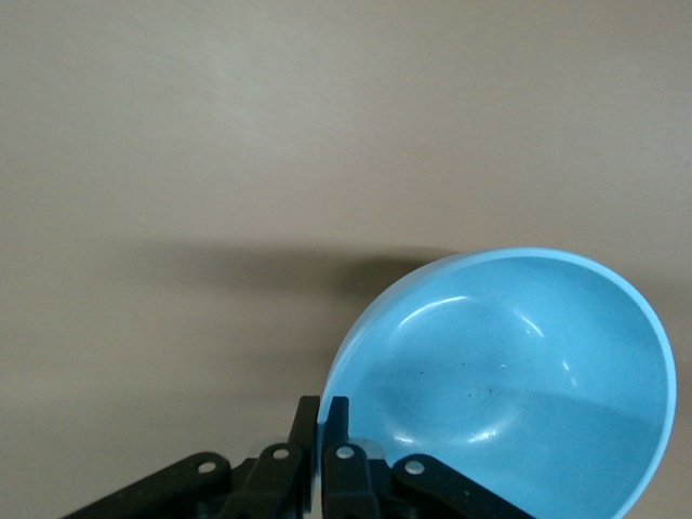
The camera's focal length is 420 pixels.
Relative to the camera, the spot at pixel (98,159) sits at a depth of 0.261 metres.
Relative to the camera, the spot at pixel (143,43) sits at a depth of 0.251 metres.
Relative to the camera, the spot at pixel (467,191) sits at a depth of 0.296 metres.
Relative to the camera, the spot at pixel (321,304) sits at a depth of 0.300 metres.
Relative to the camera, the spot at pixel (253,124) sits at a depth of 0.269 metres.
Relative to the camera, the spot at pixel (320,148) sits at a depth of 0.277 metres.
